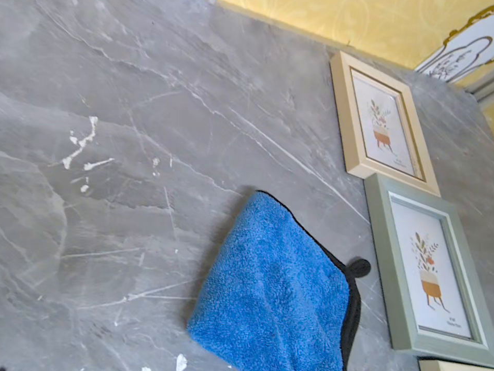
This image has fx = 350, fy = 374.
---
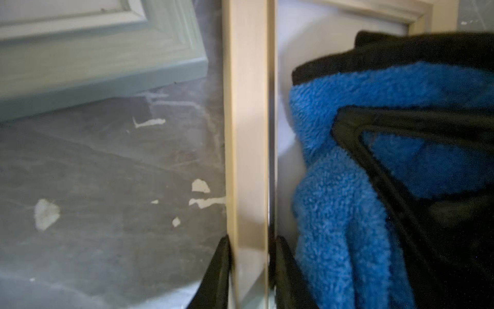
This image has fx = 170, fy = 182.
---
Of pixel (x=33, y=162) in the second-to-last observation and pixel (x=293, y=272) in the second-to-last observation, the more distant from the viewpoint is pixel (x=293, y=272) in the second-to-last observation.
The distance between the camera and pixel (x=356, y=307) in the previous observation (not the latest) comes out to 0.362 m.
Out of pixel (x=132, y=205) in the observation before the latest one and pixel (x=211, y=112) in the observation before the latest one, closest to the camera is pixel (x=132, y=205) in the observation before the latest one.
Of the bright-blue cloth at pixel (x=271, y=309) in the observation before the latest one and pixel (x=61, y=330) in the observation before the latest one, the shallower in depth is pixel (x=61, y=330) in the observation before the latest one.
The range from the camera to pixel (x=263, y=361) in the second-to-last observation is 0.279 m.
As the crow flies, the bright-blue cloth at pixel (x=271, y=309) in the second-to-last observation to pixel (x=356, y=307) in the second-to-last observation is 0.100 m.
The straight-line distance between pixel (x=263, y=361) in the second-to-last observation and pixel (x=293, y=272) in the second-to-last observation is 0.085 m.
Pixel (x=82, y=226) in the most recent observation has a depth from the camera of 0.079 m.
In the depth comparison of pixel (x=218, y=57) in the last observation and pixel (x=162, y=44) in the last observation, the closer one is pixel (x=162, y=44) in the last observation.
